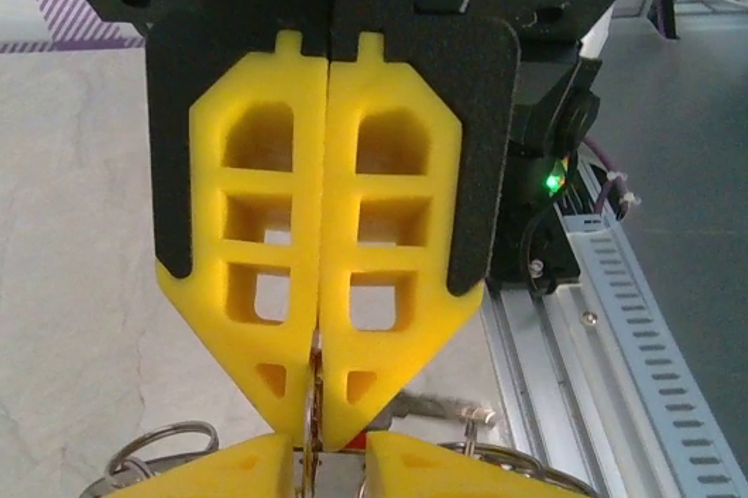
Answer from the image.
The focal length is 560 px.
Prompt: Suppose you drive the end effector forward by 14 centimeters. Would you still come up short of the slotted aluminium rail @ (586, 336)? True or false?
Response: True.

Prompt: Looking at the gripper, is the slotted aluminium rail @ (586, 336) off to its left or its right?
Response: right

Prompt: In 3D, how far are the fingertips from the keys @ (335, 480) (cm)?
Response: 0.7

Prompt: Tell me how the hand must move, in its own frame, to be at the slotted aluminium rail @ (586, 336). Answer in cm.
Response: 18.4 to the right, 15.1 down, 25.3 forward

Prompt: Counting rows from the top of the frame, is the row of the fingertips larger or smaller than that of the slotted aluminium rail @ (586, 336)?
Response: Larger.

